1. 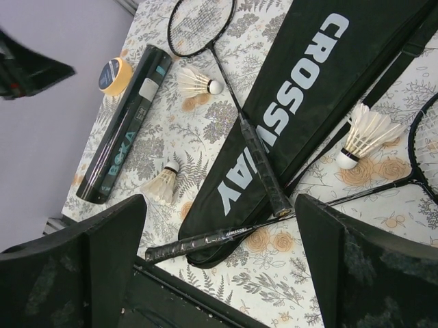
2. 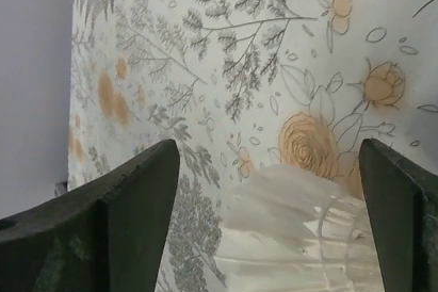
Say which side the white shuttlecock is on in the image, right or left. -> right
